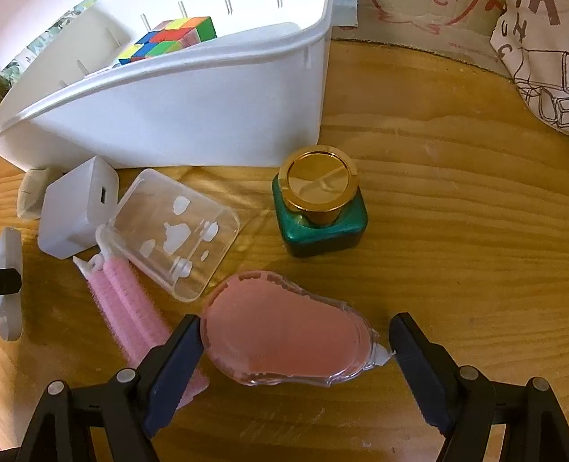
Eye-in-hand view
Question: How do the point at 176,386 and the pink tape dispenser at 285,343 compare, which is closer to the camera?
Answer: The point at 176,386 is nearer.

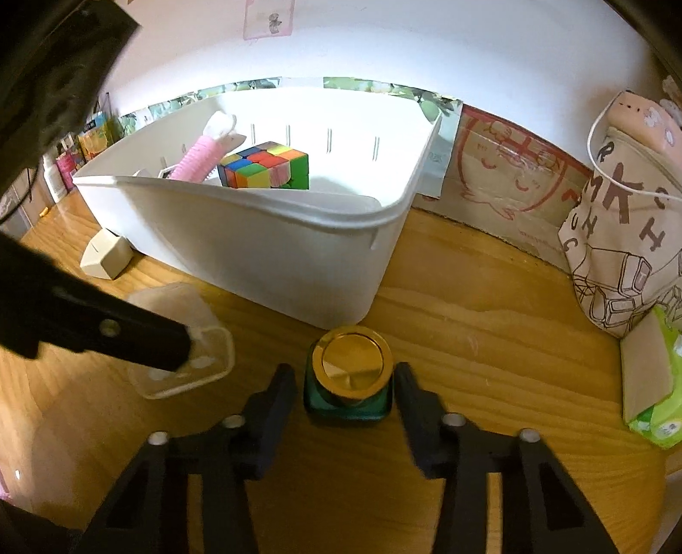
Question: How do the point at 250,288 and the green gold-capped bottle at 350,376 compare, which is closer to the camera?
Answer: The green gold-capped bottle at 350,376 is nearer.

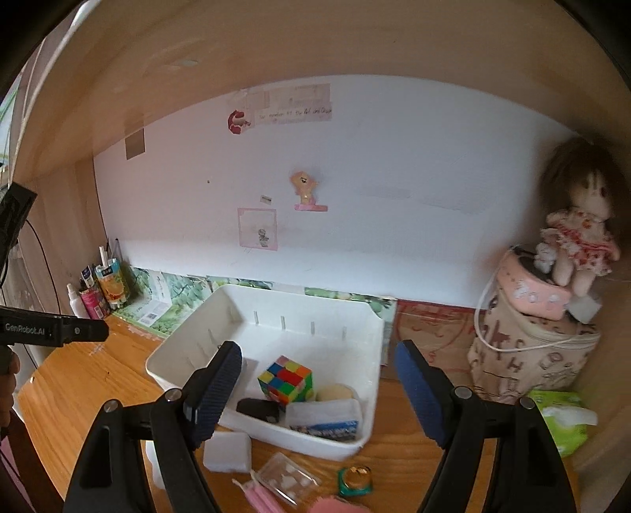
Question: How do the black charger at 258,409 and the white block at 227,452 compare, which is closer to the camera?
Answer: The white block is nearer.

